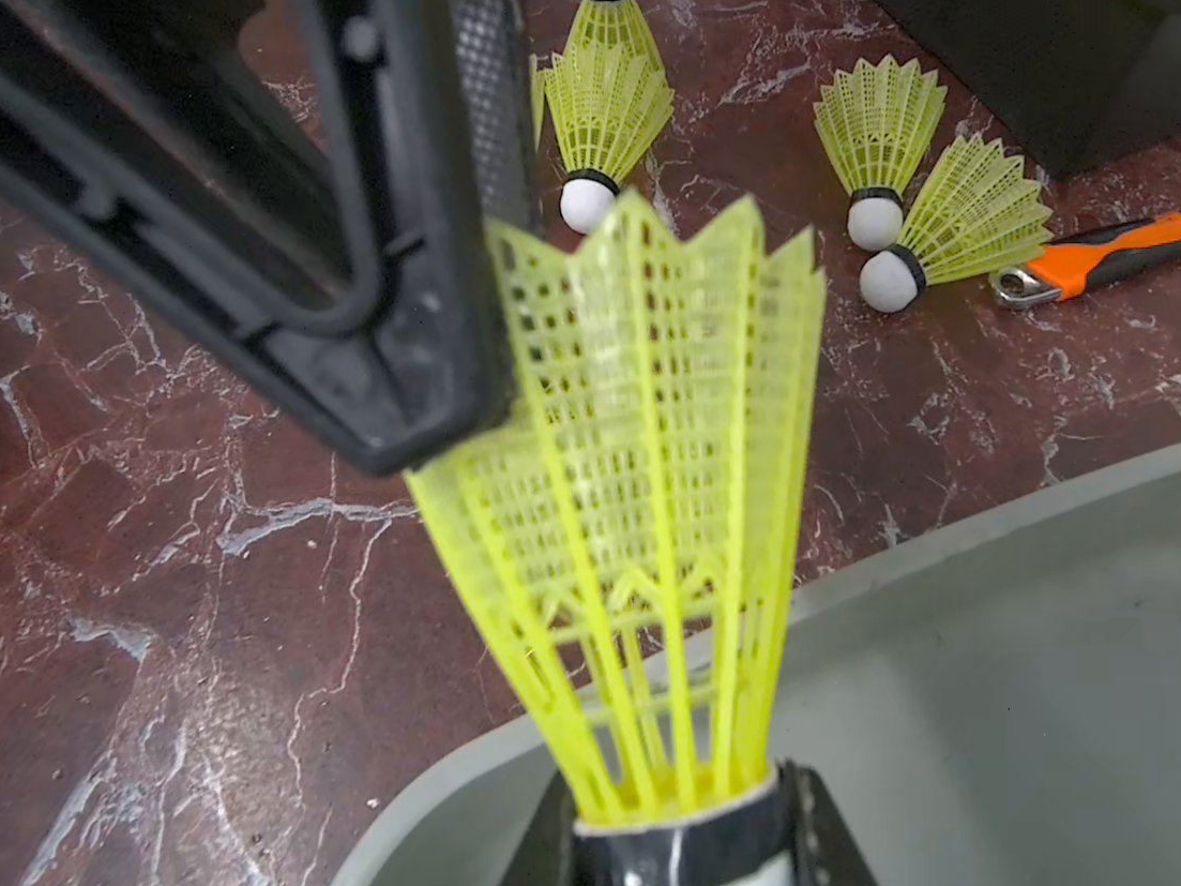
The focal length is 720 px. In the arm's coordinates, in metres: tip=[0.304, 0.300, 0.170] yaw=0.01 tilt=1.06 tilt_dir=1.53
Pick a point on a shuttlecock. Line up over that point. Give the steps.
Shuttlecock: at (648, 474)
Where the gripper would land: (686, 805)
Gap right in the picture: about -0.008 m
Gap up in the picture: about 0.023 m
Picture right, in the arm's axes = (cos(yaw), sin(yaw)) = (cos(0.01), sin(0.01)) = (1.000, 0.010)
Picture up, in the arm's axes = (-sin(yaw), cos(yaw)) = (-0.010, 1.000)
Move = gap right * picture right + gap up * picture up = -0.008 * (1.000, 0.010) + 0.023 * (-0.010, 1.000) = (-0.008, 0.023) m
Target = tip + move = (0.304, 0.300) + (-0.008, 0.023) = (0.296, 0.323) m
Length of the move = sqrt((-0.008)^2 + 0.023^2) = 0.024 m
Already lined up (within 0.02 m)? 0.024 >= 0.02, so no
